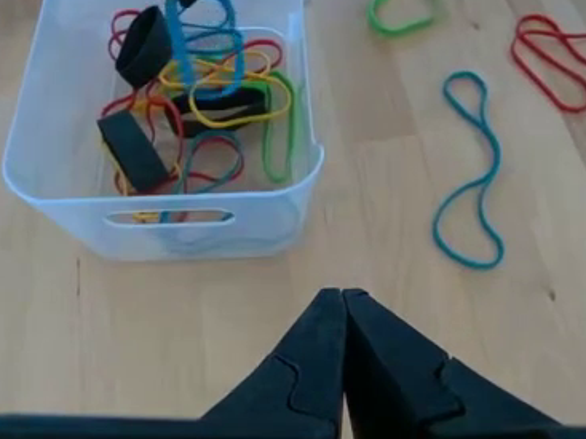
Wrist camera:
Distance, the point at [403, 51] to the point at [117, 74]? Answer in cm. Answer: roughly 19.5 cm
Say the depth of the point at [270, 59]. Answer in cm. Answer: roughly 35.0 cm
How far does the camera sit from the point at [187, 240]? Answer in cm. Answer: roughly 25.6 cm
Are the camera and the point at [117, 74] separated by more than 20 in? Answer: no
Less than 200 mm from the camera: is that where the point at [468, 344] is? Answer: no
